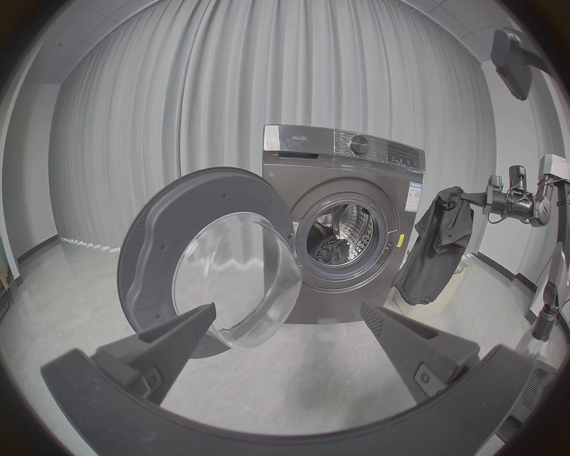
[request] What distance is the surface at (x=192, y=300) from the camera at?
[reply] 229 millimetres
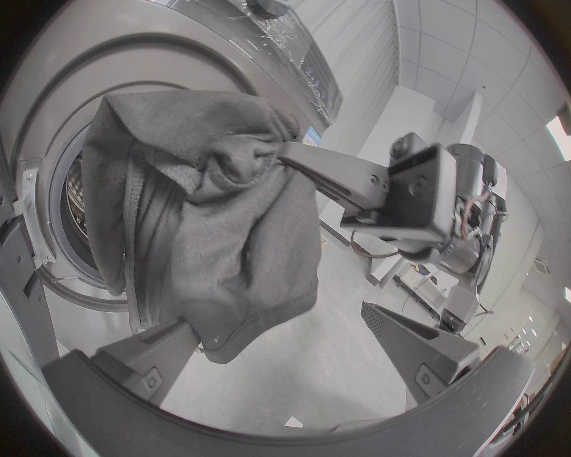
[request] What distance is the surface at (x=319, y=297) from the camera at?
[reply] 999 millimetres
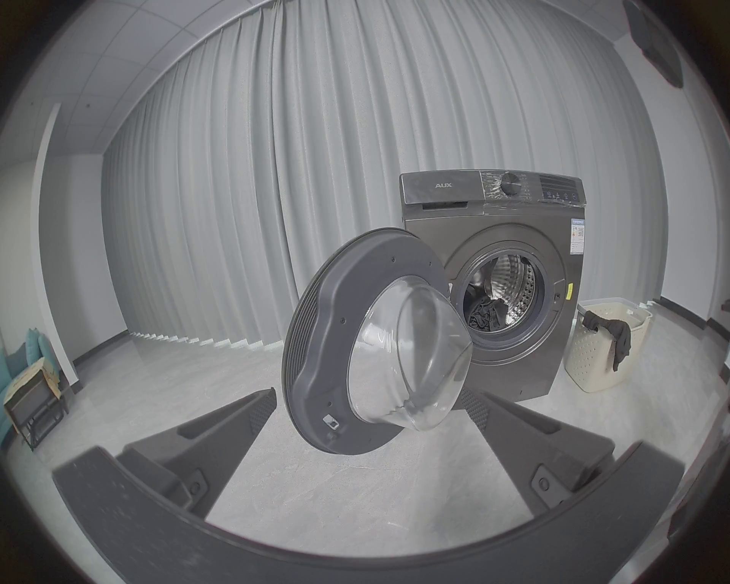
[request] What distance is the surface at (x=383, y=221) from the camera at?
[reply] 1017 millimetres
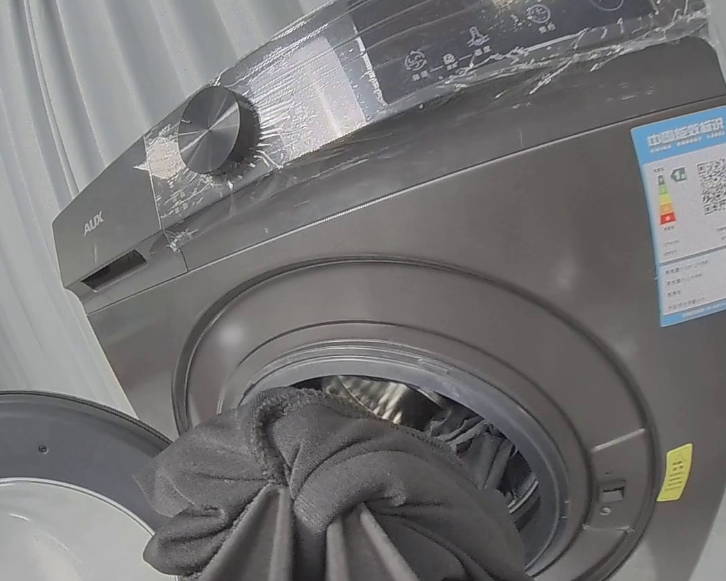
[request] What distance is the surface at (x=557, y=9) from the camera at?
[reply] 144 millimetres
